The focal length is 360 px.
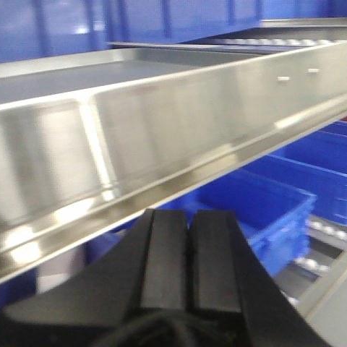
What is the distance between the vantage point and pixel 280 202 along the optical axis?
2.945 feet

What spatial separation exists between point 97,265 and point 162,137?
16.8cm

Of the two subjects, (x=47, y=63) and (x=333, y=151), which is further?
(x=333, y=151)

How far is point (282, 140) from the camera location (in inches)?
15.16

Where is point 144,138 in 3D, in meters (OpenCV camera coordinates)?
(-0.019, -0.023, 0.236)

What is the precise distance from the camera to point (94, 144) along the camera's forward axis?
21.0cm

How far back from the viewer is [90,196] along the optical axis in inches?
8.61

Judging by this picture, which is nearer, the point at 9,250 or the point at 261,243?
the point at 9,250

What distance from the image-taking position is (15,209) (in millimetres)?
189

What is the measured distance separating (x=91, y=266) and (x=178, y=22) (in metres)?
0.724

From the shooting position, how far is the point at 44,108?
0.613 feet

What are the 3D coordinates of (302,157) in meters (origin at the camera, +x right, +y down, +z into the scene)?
(0.414, -0.052, 1.140)

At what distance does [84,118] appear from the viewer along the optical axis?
20.3 cm

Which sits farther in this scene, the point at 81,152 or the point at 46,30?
the point at 46,30

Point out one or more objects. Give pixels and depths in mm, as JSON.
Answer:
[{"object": "brushed steel rail", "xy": [175, 138], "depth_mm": 258}]

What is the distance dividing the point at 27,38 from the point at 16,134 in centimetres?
42.3

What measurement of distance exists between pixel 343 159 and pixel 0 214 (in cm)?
105.1

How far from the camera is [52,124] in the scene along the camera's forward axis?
19.1cm
